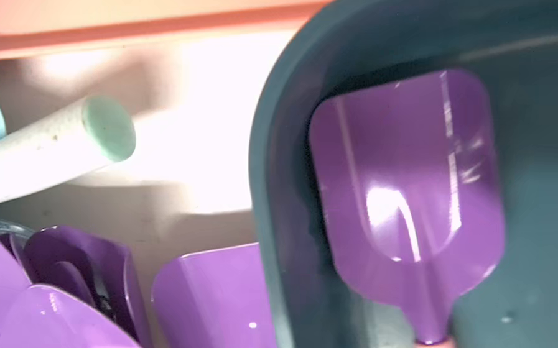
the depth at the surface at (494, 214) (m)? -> 0.152 m.
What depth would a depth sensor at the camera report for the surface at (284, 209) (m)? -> 0.136 m.
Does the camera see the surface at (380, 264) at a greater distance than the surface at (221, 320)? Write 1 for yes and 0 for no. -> 0
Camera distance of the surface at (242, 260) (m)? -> 0.179 m.
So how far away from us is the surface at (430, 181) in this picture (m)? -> 0.155 m.
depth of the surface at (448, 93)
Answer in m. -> 0.148 m.
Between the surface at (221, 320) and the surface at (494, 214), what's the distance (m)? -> 0.124 m.
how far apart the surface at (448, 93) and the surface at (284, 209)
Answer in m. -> 0.072 m.
